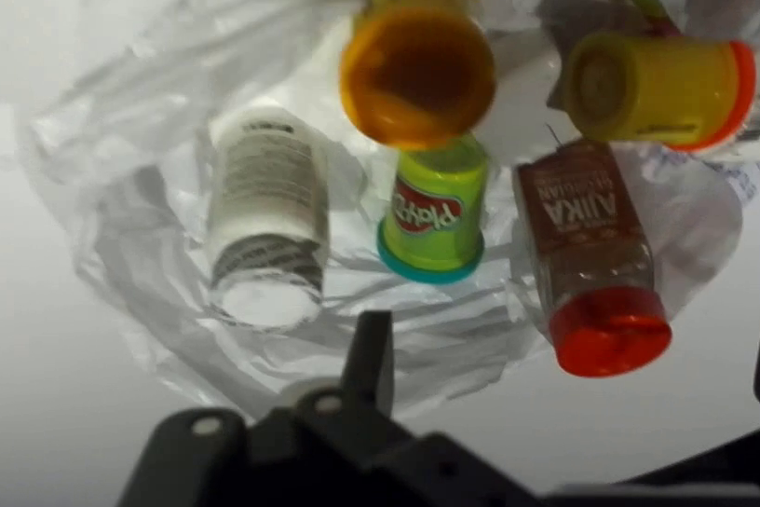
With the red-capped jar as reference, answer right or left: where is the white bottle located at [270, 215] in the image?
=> left
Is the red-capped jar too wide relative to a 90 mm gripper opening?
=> no
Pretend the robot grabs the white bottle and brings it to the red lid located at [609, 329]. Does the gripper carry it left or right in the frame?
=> right
